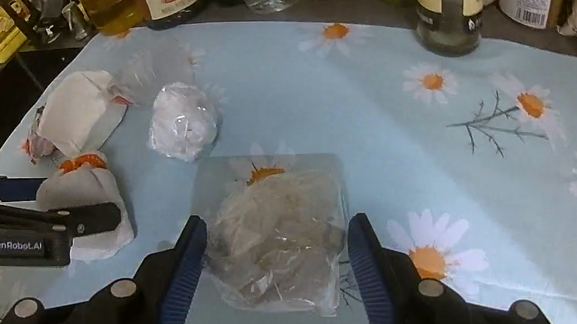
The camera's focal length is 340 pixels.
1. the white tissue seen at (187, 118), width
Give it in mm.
Somewhere near 45 millimetres.
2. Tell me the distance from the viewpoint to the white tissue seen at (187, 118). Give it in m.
The camera is 0.213 metres from the white tissue seen at (187, 118).
